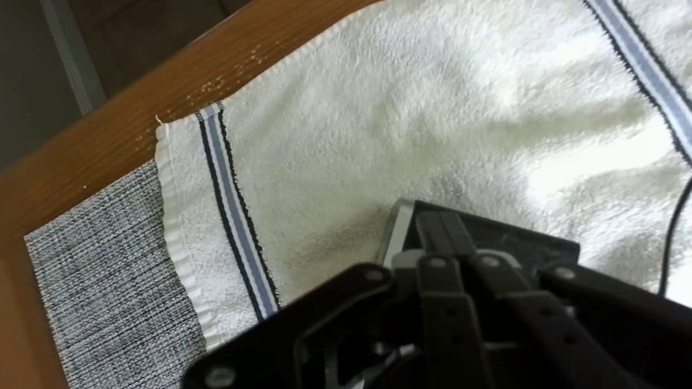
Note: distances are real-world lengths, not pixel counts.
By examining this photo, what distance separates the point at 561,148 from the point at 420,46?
0.304 feet

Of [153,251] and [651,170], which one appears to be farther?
[153,251]

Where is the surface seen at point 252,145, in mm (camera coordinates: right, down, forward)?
(-56, -29, 273)

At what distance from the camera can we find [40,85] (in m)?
0.96

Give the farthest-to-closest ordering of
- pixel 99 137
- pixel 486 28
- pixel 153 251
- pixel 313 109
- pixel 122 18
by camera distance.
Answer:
1. pixel 122 18
2. pixel 99 137
3. pixel 153 251
4. pixel 313 109
5. pixel 486 28

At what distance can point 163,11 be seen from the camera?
111.0 centimetres

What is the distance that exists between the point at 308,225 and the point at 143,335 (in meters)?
0.13

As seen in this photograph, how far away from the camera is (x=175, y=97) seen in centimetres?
30.2

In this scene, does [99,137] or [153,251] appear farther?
[99,137]

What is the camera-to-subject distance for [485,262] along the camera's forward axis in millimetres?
127

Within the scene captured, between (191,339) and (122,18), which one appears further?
(122,18)

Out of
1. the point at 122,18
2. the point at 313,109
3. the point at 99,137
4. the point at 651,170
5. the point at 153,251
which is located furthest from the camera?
the point at 122,18

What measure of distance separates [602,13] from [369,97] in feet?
0.42

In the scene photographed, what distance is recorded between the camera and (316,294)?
0.11 m

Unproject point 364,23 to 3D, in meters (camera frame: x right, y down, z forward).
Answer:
(0.011, -0.098, 0.259)

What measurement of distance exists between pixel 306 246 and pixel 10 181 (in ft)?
0.75

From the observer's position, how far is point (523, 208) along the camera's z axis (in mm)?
226

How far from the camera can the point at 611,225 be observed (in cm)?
21.5

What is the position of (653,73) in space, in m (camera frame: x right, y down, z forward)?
(0.151, -0.060, 0.221)

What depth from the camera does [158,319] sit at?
281 mm

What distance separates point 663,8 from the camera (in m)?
0.22

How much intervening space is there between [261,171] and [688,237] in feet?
0.72
